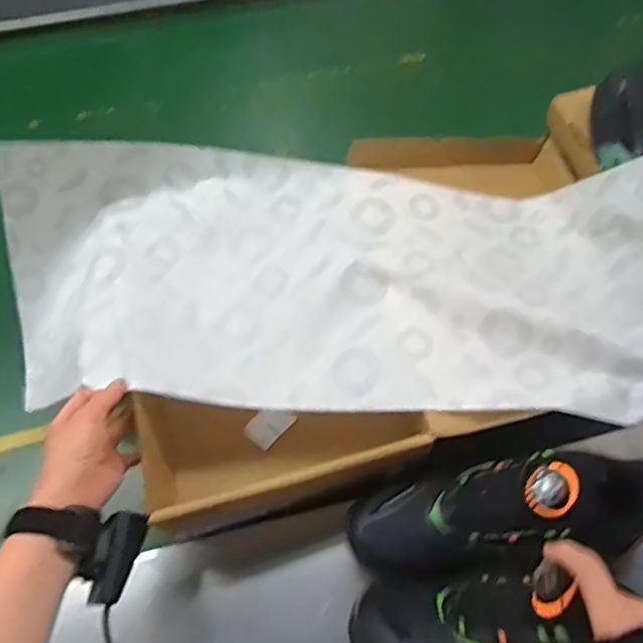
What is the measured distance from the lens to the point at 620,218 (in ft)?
1.974

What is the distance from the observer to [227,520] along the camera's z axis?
613 millimetres

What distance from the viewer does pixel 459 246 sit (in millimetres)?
645

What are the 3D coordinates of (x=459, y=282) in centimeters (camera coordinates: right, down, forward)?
(14.1, -4.0, 61.7)

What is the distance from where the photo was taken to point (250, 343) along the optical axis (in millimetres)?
623

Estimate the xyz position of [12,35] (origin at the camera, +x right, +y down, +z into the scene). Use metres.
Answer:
(-0.454, -0.428, 0.992)

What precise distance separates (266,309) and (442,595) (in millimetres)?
307

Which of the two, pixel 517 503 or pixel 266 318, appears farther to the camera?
pixel 266 318

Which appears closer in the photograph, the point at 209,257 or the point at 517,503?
the point at 517,503

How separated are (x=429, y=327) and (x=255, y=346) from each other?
0.555ft

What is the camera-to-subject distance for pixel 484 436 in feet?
1.789

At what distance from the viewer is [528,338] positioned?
1.921ft

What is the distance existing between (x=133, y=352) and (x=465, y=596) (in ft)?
1.198

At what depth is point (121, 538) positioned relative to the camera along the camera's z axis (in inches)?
21.35

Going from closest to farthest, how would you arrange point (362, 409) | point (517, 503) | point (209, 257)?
point (517, 503) → point (362, 409) → point (209, 257)

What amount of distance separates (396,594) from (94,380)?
32.8 centimetres

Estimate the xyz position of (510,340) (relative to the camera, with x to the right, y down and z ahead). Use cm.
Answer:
(18.4, 1.9, 58.9)

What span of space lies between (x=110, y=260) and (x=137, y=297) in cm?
5.0

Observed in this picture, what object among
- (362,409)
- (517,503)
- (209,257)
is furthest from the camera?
(209,257)

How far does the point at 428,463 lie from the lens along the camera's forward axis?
1.852 feet

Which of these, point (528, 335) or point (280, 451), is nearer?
point (528, 335)

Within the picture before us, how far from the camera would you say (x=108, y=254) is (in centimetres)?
65.9

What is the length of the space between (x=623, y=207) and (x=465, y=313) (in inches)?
7.74
